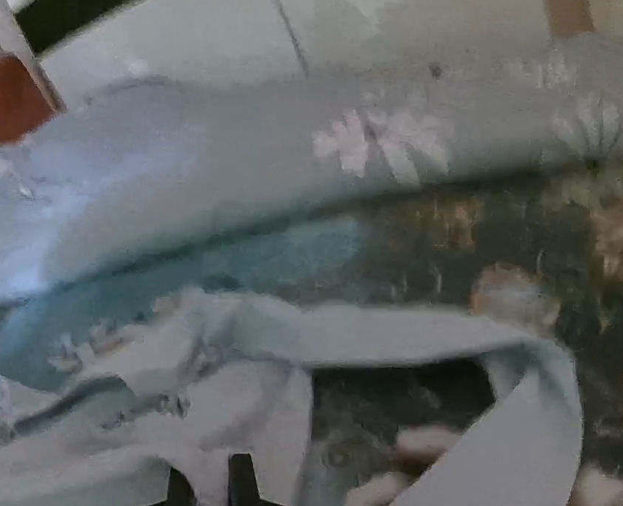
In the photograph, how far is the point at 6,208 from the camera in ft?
2.575

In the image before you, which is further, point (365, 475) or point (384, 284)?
point (384, 284)

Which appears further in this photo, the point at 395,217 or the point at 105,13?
the point at 105,13

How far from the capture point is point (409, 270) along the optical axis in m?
0.349

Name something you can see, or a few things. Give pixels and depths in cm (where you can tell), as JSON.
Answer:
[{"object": "rolled daisy-print quilt", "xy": [281, 190], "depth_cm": 51.4}, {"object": "pale blue garment", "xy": [59, 494]}]

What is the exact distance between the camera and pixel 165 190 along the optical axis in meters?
0.568

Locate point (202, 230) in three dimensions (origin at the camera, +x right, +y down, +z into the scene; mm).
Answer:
(-129, -28, 532)

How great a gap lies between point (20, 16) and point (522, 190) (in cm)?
206.2

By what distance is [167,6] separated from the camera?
1381mm

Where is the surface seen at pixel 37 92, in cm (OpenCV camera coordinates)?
(-111.1, -76.0, 162.2)

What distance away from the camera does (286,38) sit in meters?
1.362

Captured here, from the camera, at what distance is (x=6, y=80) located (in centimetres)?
145.1

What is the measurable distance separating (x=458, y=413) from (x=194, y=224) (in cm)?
40.7

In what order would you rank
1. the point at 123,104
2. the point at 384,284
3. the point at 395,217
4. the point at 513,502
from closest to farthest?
the point at 513,502 → the point at 384,284 → the point at 395,217 → the point at 123,104

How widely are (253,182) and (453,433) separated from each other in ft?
1.289

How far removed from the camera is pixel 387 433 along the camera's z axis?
21.3cm

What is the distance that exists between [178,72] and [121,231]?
1.160 metres

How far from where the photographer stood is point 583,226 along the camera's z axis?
327 mm
